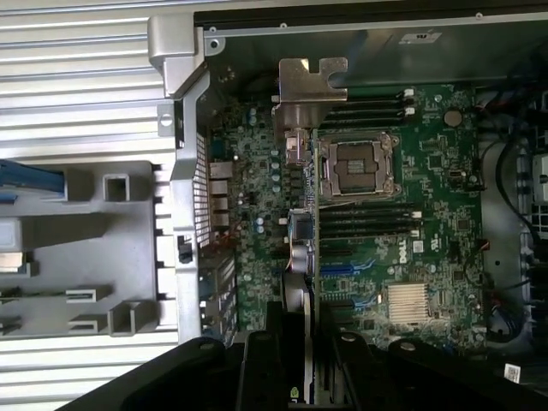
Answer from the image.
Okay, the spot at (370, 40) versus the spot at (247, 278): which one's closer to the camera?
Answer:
the spot at (370, 40)
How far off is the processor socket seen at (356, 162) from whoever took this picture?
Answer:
about 383 millimetres
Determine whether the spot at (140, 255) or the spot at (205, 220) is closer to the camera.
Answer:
the spot at (205, 220)
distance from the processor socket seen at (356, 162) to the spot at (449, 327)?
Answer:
about 219 millimetres
